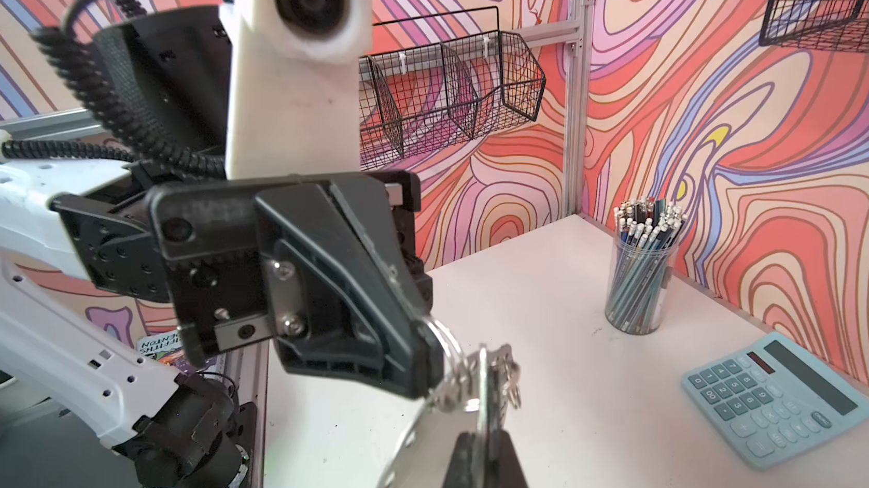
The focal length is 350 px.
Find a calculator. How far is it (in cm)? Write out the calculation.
Location: (774, 399)
Endpoints: (715, 427), (832, 369)
Apparent size = √((832 - 715)² + (427 - 369)²) = 131 px
True size ≈ 15.9 cm
Depth = focal length × true size / apparent size = 350 × 15.9 / 131 = 42.5 cm
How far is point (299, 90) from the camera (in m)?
0.127
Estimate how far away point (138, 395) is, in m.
0.335
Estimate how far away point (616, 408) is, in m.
0.458
